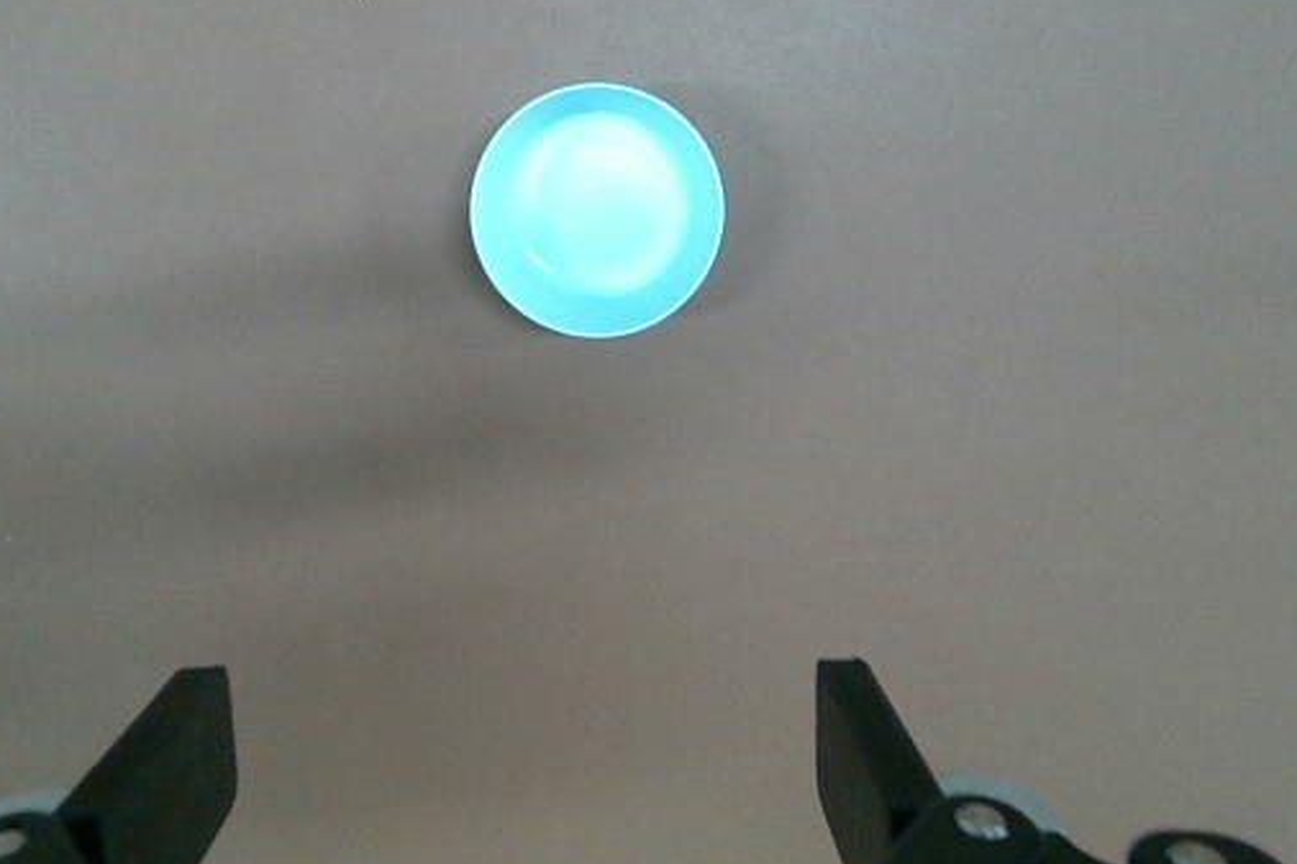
Width-wise, the light blue bowl at (598,211) comes in at 12.3 cm.
